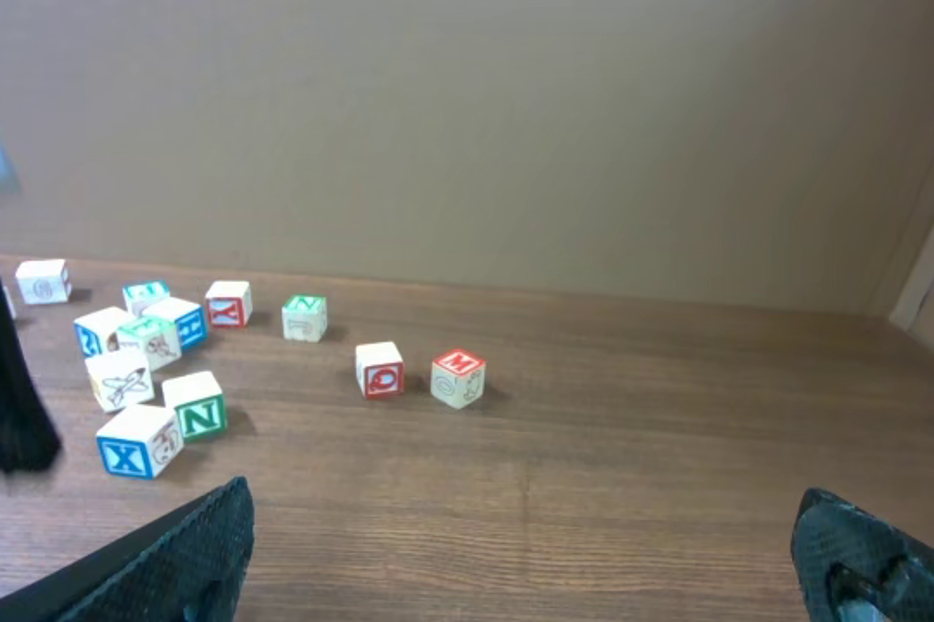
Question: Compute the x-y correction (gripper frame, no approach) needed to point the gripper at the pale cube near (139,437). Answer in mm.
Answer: 221 millimetres to the left / 128 millimetres down.

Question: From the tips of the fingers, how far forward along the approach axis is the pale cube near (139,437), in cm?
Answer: 18.5 centimetres.

